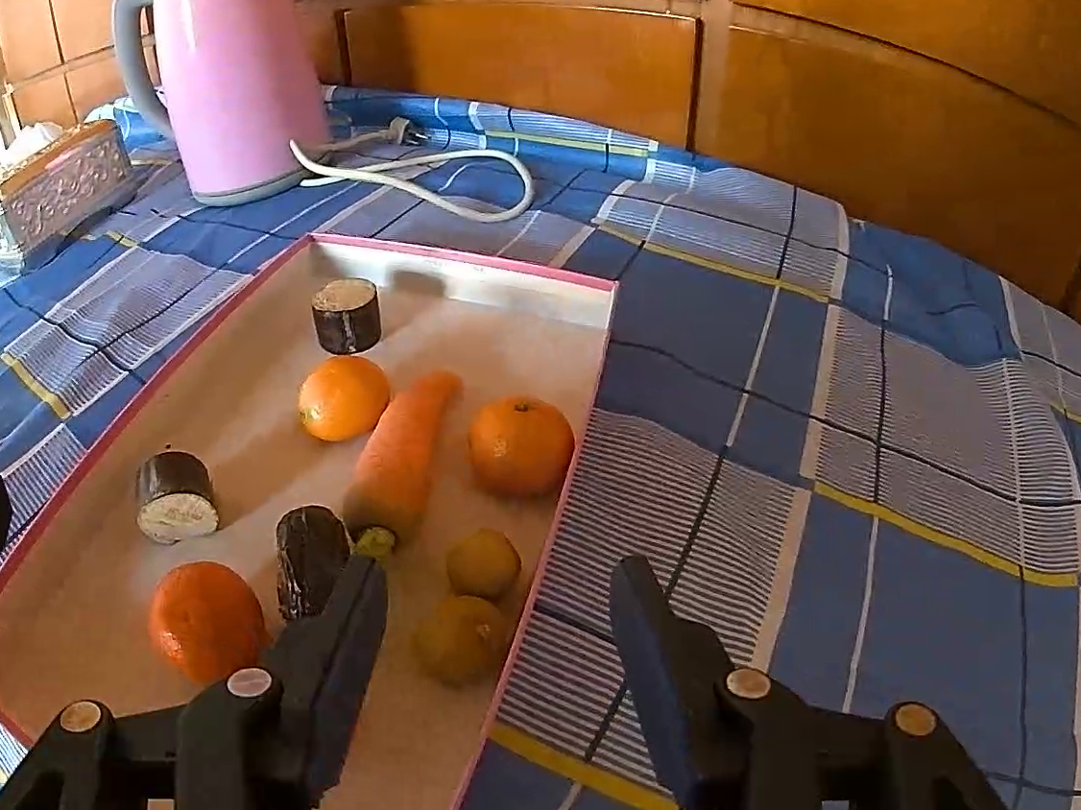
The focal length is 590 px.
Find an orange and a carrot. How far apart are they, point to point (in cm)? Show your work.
Orange: at (204, 621), depth ≈ 15.6 cm
Carrot: at (405, 453), depth ≈ 21.9 cm
Offset across the image ≈ 7.3 cm
Depth offset = 21.9 - 15.6 = 6.3 cm
Total distance = √(offset across the image² + depth offset²) = √(7.3² + 6.3²) = 9.6 cm
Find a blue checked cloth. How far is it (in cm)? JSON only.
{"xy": [895, 415], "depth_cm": 26.8}
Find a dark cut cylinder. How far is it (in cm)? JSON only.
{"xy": [309, 559], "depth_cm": 16.7}
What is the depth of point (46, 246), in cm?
44.2
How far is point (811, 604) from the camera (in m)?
0.196
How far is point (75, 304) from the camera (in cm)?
36.3
